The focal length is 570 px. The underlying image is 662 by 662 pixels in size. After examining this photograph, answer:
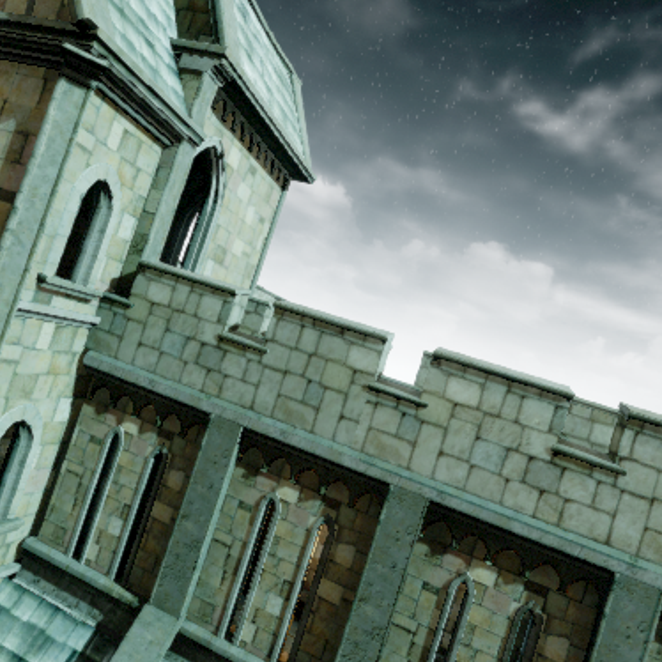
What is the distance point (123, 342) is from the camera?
10251mm

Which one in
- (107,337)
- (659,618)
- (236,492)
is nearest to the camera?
(659,618)

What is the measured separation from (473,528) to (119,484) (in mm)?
6155

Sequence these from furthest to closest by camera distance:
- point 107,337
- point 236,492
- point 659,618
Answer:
point 107,337 → point 236,492 → point 659,618

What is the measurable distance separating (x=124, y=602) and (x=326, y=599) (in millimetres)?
3550

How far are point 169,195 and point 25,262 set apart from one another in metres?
3.43

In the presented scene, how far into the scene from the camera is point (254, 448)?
9.70 m

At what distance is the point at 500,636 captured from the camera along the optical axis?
8573 mm

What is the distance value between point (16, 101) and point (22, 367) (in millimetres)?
4282

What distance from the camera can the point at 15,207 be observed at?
812 cm

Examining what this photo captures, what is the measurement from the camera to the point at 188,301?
10042 mm

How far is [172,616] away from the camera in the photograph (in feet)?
31.0

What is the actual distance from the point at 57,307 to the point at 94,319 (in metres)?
0.87

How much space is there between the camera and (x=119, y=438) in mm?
10279

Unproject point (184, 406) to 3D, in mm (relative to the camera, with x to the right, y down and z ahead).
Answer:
(-2599, 1317, 9880)

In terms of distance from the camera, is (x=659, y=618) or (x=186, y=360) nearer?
(x=659, y=618)

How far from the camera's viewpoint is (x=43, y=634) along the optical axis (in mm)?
9689

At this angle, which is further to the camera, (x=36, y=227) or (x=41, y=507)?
(x=41, y=507)

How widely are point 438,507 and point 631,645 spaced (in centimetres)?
294

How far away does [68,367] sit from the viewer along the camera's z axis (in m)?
10.2

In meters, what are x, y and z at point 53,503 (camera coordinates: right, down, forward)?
(-5.24, 3.24, 10.46)

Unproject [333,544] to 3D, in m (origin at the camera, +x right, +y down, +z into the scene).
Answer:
(0.01, 3.41, 9.24)

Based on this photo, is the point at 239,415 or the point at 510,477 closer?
the point at 510,477
